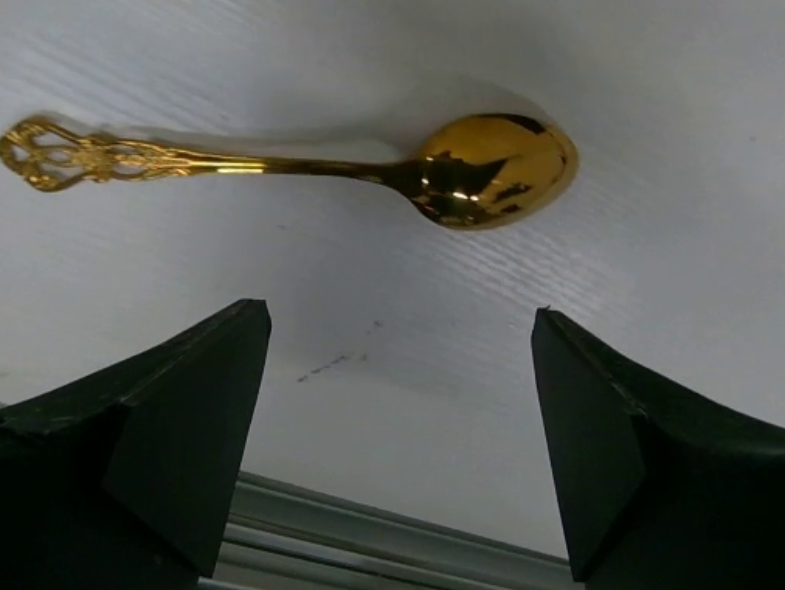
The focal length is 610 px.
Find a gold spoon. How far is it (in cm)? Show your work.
Pixel: (487, 170)
Opposite edges: (16, 173), (574, 171)
Size in pixels = sqrt((574 - 16)^2 + (173 - 171)^2) = 558 px
Real size ≈ 15.9 cm
Depth = focal length * real size / size in pixels = 610 * 15.9 / 558 = 17.4 cm
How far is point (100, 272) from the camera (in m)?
0.189
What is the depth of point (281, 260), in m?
0.192
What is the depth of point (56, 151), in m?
0.166
